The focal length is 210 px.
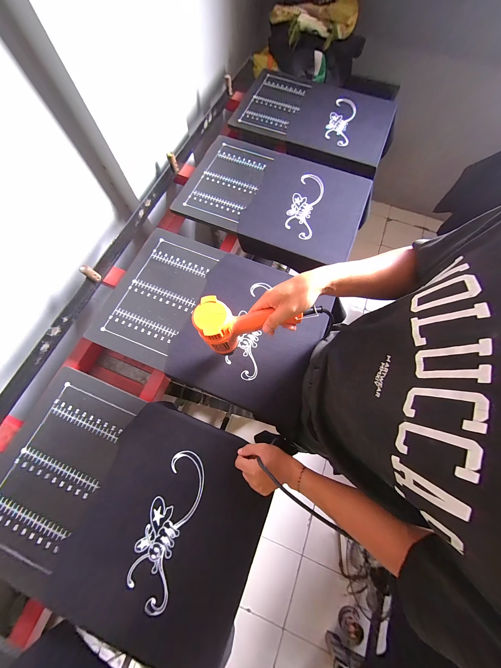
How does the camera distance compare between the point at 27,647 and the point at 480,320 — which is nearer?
the point at 480,320

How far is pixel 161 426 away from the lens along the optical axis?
506 mm

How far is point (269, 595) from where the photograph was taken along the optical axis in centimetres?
116.6

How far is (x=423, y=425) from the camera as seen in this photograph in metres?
0.21

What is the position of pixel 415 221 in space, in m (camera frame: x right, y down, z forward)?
(1.468, -1.006, 1.904)

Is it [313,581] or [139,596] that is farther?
[313,581]

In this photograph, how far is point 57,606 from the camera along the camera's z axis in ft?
1.38

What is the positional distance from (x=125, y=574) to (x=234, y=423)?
950 mm

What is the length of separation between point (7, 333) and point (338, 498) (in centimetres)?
101.3

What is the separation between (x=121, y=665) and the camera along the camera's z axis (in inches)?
17.09

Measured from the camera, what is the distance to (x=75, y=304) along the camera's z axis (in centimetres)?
59.5

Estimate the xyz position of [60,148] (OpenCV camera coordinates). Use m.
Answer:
(-0.493, -0.482, 0.555)

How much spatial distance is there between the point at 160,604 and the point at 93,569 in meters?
0.15

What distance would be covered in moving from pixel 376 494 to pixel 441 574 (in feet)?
0.36

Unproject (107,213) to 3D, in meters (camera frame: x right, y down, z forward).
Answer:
(-0.487, -0.409, 0.727)

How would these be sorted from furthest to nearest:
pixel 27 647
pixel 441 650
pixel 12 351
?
pixel 12 351 → pixel 27 647 → pixel 441 650

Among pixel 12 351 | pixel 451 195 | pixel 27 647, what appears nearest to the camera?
pixel 27 647

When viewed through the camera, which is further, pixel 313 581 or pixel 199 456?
pixel 313 581

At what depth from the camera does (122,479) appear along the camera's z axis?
0.48 m

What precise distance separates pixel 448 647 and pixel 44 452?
726 millimetres

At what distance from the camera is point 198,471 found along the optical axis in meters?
0.48

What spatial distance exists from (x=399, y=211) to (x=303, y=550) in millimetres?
2677

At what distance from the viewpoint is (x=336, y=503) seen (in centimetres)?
38.5
